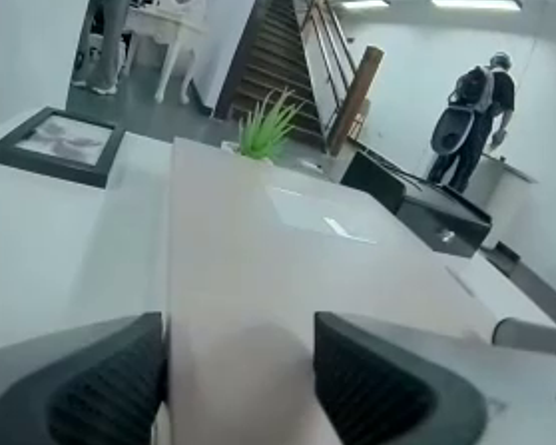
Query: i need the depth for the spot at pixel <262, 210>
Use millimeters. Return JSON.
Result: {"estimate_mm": 175}
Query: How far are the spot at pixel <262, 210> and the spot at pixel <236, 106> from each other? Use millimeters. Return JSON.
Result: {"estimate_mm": 3143}
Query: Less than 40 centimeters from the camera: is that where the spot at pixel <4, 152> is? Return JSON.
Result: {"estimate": true}
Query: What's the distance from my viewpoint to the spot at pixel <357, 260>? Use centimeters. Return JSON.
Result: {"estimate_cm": 16.8}
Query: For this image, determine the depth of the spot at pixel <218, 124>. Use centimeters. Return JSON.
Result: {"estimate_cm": 265.3}
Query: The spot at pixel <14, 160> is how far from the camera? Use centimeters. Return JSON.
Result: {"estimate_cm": 21.6}
